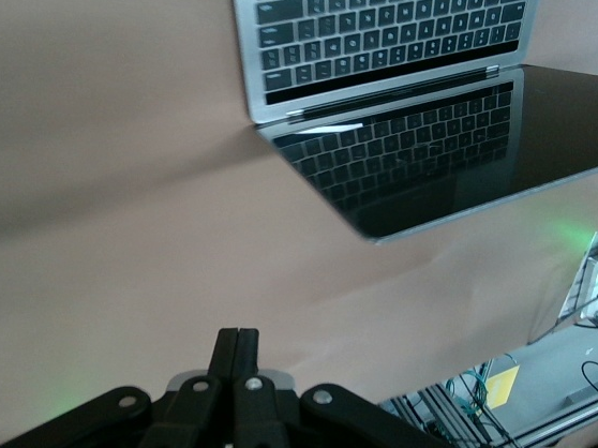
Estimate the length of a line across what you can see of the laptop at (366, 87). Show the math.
Actual size ≈ 25.1 cm
Edges: (245, 87), (523, 87)
Size in the image = 523 − 245 = 278 px
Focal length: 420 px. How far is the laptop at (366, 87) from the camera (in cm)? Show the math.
Distance from the camera = focal length × actual size / size in the image = 420 × 25.1 / 278 = 37.9 cm
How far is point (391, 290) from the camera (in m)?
0.574
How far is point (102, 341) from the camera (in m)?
0.451
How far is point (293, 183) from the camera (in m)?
0.428
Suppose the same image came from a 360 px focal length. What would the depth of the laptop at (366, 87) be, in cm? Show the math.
Distance from the camera = focal length × actual size / size in the image = 360 × 25.1 / 278 = 32.5 cm
